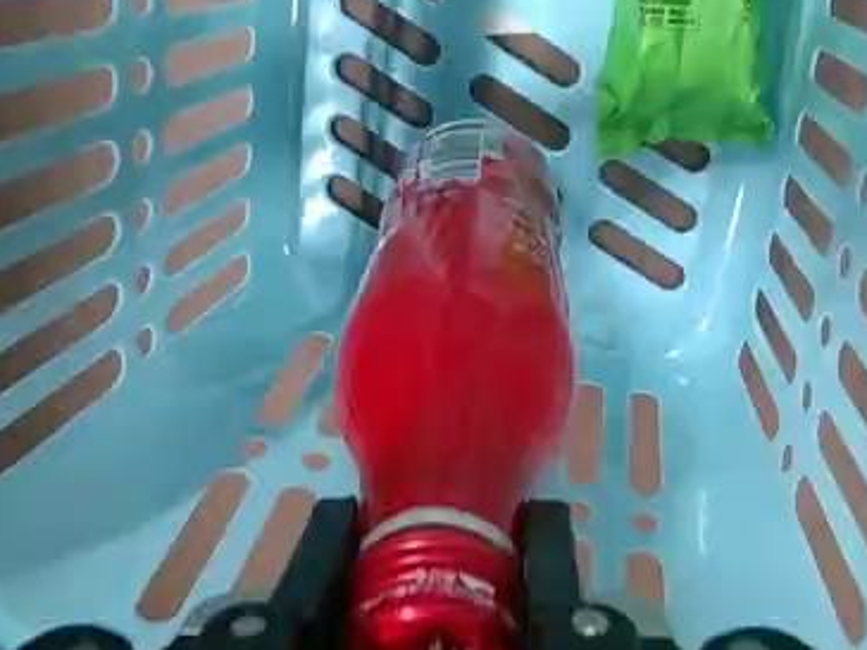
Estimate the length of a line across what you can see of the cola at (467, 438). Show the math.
Actual size ≈ 3.7 cm
Edge pixels: (342, 417), (551, 452)
Size in the image = √((551 - 342)² + (452 - 417)²) = 212 px
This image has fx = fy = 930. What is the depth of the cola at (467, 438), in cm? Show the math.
Distance = focal length · actual size / size in the image = 930 · 3.7 / 212 = 16.2 cm
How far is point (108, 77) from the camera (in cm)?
22.2
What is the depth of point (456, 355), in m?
0.161
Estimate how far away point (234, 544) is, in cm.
23.5
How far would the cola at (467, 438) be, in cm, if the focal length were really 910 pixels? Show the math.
Distance = focal length · actual size / size in the image = 910 · 3.7 / 212 = 15.9 cm
